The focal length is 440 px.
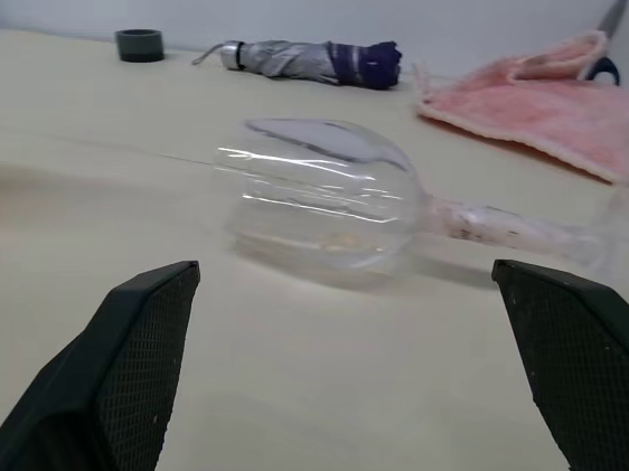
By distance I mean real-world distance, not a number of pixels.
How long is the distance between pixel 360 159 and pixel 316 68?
378 mm

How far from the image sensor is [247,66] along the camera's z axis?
568 mm

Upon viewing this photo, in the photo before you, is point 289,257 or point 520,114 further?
point 520,114

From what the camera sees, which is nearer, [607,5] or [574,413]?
[574,413]

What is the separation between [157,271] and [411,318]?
0.421ft

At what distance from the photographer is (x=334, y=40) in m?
0.619

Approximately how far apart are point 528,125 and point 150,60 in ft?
1.643

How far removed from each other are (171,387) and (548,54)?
1.616 ft

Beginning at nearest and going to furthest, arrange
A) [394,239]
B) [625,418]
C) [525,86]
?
1. [625,418]
2. [394,239]
3. [525,86]

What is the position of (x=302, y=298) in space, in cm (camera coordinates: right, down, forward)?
(-0.5, 2.8, 19.7)

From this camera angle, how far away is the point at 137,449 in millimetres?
66

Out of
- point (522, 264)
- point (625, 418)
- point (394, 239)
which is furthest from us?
point (394, 239)

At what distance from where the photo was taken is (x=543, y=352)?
0.084 metres

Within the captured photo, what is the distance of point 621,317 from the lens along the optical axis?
0.070m

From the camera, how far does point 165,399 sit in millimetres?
78

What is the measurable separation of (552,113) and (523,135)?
4.6 centimetres

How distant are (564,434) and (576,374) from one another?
12mm

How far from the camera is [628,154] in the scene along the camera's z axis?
1.155 ft

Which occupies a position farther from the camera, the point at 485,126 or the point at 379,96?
the point at 379,96

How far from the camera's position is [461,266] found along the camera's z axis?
0.222 metres

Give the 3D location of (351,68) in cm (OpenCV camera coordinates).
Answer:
(4.5, -19.8, 52.1)

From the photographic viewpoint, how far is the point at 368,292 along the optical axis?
202mm

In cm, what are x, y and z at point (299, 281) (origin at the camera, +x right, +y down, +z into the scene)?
(-0.7, 2.2, 20.7)
